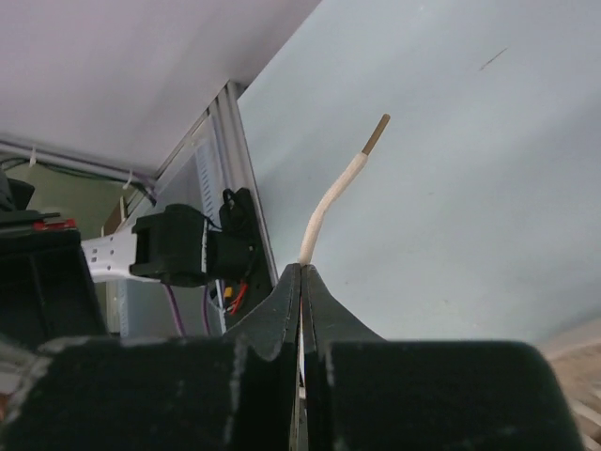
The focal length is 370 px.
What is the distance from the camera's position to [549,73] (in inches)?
10.85

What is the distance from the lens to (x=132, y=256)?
1.328ft

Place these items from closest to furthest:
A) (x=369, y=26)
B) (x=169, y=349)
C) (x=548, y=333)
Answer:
(x=169, y=349), (x=548, y=333), (x=369, y=26)

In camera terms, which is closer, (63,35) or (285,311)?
(285,311)

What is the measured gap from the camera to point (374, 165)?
1.251 ft

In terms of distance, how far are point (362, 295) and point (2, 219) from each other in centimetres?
28.9

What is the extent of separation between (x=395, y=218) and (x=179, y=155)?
0.504 meters

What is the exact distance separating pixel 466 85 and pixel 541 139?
0.084 metres

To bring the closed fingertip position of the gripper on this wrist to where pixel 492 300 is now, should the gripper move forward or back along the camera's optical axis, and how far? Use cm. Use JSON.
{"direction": "forward", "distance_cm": 13.2}

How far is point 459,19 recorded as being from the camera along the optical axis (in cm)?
33.5

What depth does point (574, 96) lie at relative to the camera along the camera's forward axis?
0.263 metres

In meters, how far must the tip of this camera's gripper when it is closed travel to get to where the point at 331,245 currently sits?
0.260

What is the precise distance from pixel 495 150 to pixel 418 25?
0.533ft

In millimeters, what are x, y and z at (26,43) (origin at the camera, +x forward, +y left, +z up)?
(485, 371, 245)

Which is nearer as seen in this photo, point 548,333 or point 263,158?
point 548,333

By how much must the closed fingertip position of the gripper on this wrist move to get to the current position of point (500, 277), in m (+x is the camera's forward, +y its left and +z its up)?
(0.131, -0.152, -0.022)

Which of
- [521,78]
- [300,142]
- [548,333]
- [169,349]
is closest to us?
[169,349]

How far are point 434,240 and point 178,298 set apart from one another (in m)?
0.464

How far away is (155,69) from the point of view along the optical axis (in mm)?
570

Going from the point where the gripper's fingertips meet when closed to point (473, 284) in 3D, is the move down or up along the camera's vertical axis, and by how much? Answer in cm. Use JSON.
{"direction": "down", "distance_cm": 2.9}

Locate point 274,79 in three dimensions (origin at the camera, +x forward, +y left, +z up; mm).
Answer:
(532, 44, 215)

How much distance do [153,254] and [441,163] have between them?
30.6 cm

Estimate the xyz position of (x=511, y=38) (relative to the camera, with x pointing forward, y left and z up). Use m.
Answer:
(0.299, -0.171, 0.156)

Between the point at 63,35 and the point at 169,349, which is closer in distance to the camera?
the point at 169,349

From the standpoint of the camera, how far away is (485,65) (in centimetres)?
31.2

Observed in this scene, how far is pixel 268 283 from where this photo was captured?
46.3 centimetres

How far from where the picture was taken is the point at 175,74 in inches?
23.11
